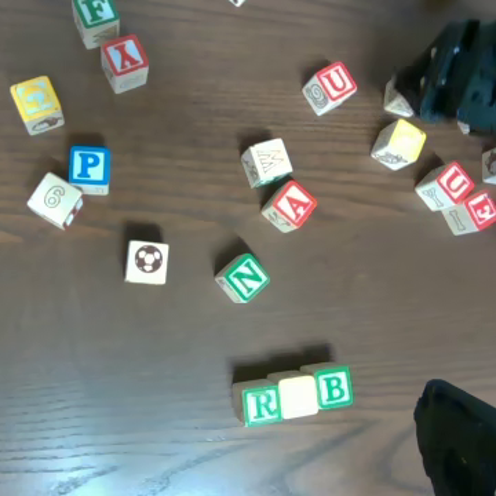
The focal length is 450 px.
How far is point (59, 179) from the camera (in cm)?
33.5
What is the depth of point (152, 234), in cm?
37.4
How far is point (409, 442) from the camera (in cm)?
39.3
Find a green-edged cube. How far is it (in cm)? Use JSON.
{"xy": [332, 374], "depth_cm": 35.6}
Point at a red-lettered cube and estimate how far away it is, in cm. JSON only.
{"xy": [292, 204], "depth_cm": 36.8}
